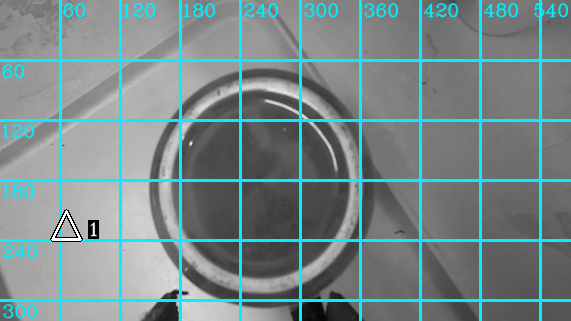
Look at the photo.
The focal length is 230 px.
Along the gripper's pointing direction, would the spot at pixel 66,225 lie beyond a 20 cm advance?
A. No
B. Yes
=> A
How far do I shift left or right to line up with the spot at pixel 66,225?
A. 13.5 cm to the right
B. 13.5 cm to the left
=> B
